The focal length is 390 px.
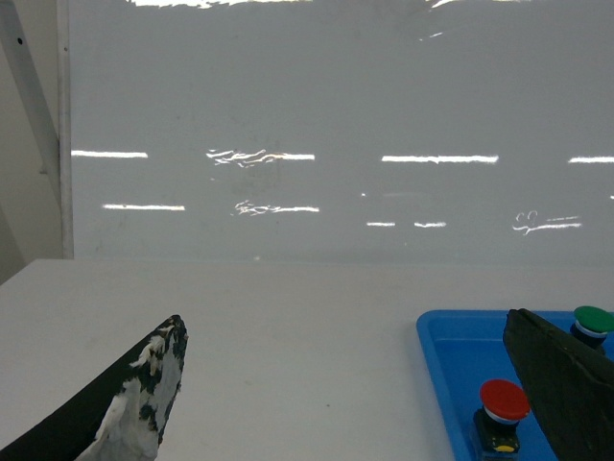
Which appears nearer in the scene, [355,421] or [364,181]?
[355,421]

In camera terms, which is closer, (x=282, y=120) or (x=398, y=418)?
(x=398, y=418)

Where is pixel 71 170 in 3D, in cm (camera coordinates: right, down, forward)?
(-41.0, -12.2, 64.8)

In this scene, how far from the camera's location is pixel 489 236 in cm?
64.9

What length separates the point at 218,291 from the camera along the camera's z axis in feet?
1.93

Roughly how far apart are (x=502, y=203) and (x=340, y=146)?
0.923ft

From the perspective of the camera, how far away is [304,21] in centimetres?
60.3

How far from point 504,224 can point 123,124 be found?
0.65m

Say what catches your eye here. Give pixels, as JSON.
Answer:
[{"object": "red button", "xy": [503, 401]}]

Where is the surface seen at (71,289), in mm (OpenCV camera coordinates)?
(-375, 71, 595)

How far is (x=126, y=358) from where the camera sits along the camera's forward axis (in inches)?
3.20

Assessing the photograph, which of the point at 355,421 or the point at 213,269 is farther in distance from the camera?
the point at 213,269

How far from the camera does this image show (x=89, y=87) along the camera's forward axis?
2.057 feet

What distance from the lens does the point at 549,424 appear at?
0.292ft

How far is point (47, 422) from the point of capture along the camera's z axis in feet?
0.22

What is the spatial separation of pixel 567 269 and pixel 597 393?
0.66m

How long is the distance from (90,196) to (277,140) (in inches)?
12.99

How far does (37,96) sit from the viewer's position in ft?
2.03
